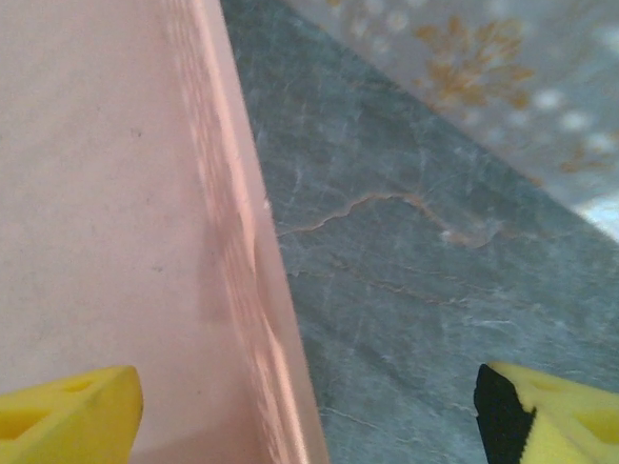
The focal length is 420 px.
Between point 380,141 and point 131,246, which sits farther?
point 380,141

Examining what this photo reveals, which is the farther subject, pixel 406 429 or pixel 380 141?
pixel 380 141

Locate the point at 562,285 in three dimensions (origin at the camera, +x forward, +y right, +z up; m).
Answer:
(0.213, 0.129, -0.027)

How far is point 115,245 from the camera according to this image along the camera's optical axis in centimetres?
17.1

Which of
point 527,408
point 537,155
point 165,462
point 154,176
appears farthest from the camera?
point 537,155

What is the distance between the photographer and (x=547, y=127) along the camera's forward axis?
0.631 ft

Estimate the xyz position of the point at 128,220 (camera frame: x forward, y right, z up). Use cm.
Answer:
(17.4, -7.7, 0.5)

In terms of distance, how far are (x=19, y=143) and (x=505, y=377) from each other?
197mm

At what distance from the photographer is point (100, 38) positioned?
0.19 meters

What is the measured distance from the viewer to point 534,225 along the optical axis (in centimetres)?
21.7

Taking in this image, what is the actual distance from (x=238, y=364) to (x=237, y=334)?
12mm

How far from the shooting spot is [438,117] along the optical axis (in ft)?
0.72

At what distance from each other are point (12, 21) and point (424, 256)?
0.22 metres

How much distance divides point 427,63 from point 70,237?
17.9 centimetres

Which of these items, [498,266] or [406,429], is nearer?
[406,429]

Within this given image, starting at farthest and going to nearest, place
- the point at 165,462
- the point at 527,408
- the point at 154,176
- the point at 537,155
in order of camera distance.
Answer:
the point at 537,155
the point at 154,176
the point at 165,462
the point at 527,408

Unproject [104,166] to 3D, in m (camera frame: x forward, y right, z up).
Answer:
(0.177, -0.089, 0.028)

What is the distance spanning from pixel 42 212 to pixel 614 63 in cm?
23.0

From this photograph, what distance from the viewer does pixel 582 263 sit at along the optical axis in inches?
8.59

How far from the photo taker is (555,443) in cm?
6.5

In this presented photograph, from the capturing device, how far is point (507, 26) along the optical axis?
0.540ft

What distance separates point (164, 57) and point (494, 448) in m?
0.20

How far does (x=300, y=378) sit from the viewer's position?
0.324ft
